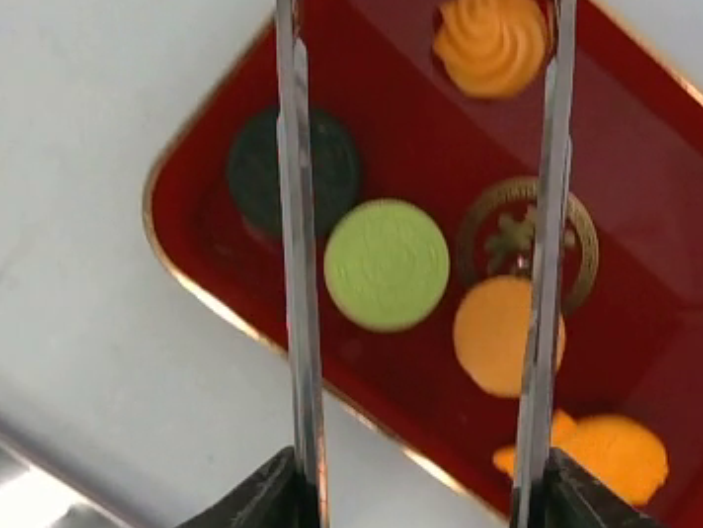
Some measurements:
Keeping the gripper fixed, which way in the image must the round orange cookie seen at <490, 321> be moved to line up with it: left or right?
left

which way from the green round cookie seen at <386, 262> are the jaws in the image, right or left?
right

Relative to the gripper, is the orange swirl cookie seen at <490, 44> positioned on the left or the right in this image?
right

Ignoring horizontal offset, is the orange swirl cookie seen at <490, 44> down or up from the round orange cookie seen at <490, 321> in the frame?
up

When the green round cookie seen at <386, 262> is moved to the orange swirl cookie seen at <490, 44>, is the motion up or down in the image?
up

